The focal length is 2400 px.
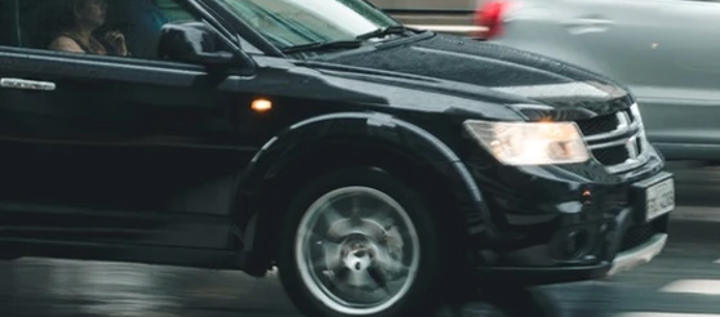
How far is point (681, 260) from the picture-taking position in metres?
10.1

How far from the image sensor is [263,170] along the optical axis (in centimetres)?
834

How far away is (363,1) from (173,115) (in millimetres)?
1359

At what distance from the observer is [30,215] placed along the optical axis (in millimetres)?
8699

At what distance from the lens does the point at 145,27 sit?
8639 millimetres

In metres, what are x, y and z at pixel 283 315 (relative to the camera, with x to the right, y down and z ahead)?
(-0.28, 0.58, 8.86)

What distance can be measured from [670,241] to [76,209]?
126 inches

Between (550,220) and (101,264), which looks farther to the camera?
(101,264)

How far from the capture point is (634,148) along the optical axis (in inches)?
346

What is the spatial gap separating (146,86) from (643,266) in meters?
2.53

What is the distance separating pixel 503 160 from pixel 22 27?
1.89 m

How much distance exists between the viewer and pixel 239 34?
8.53 metres

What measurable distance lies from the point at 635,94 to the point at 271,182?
4201 millimetres

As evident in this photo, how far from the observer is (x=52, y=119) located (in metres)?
8.64

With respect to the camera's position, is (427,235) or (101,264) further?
(101,264)

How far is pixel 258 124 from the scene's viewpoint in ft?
27.5

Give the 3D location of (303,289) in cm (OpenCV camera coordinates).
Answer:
(-20, 46, 839)

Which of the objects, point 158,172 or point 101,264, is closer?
point 158,172

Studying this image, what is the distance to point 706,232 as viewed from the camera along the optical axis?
36.2ft

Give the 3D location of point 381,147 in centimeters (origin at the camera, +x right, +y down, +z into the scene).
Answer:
(7, -4, 822)

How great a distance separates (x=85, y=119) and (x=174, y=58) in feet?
1.36
